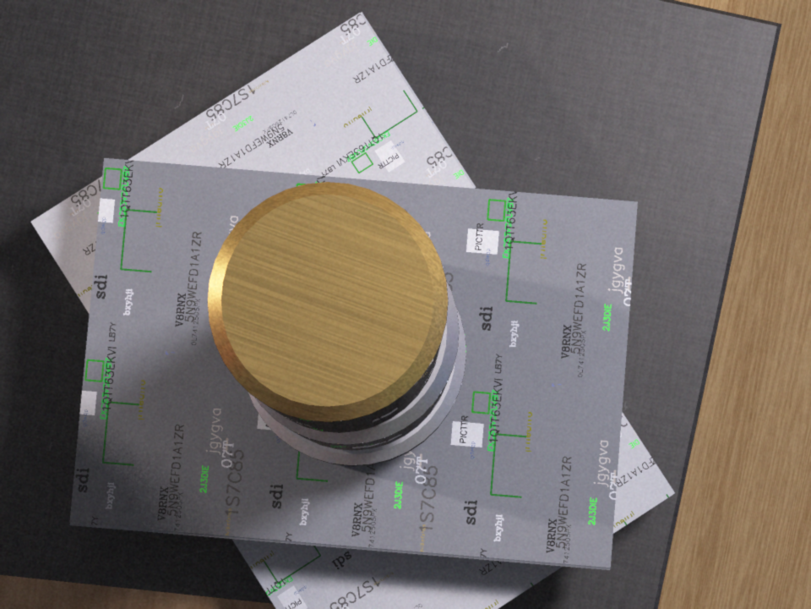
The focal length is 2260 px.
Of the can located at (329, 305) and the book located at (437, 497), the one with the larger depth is the book.
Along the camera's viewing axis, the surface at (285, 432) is eighty-five centimetres out.
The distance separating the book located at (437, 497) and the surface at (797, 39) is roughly eighty-six centimetres.
